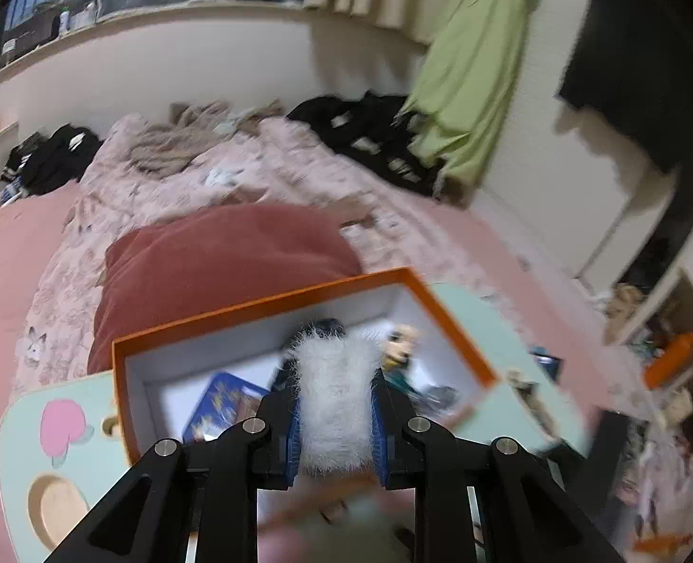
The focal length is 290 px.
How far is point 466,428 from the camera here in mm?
236

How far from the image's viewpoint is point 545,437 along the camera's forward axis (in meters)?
0.241

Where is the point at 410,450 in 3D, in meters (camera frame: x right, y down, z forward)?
(0.018, 0.045, 0.068)

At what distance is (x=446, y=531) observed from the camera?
4.0cm

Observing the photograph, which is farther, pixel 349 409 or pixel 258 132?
pixel 258 132

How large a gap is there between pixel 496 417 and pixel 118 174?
0.942m

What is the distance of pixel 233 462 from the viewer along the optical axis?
5.7 centimetres

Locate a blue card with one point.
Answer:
[221, 405]

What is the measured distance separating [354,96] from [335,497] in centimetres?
135.0

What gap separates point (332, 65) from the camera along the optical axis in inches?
38.06

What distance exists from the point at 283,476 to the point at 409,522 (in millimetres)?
179

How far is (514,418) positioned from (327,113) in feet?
3.639

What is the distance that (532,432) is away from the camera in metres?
0.244

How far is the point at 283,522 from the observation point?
0.147 metres

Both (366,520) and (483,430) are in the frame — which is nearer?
(366,520)

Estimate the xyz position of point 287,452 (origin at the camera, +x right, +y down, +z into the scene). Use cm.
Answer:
(-1.6, 4.6, 6.9)

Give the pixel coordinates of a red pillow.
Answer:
(221,263)

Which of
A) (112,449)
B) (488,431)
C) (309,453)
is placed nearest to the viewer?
(309,453)

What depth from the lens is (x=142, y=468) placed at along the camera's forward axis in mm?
49

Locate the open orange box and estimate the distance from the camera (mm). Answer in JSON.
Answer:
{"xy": [259, 305], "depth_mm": 204}
